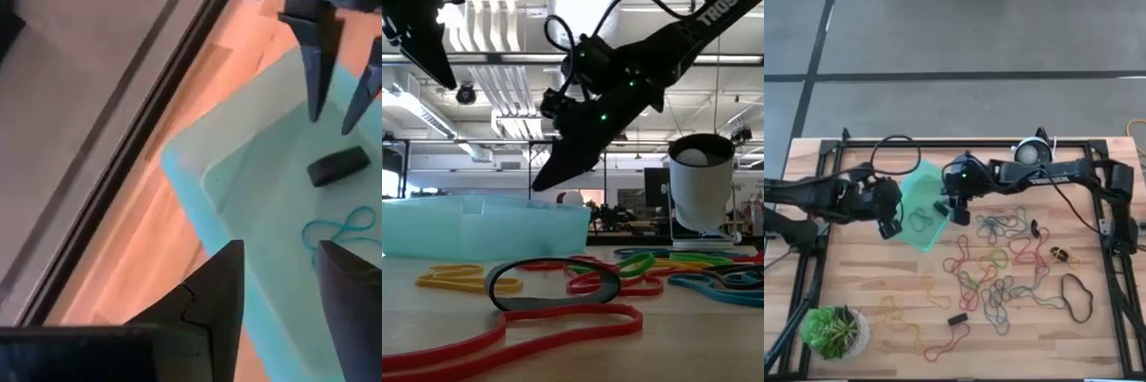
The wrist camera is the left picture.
Pick the farther one: the spot at (15, 60) or the spot at (23, 218).
The spot at (15, 60).
Give the 3D distance separating the spot at (237, 287) and the spot at (27, 110).
Around 225 centimeters.
From the camera, how far is the spot at (229, 59)?
Around 43 centimeters.
Distance between the spot at (23, 218) and the spot at (229, 59) please
Around 167 centimeters.
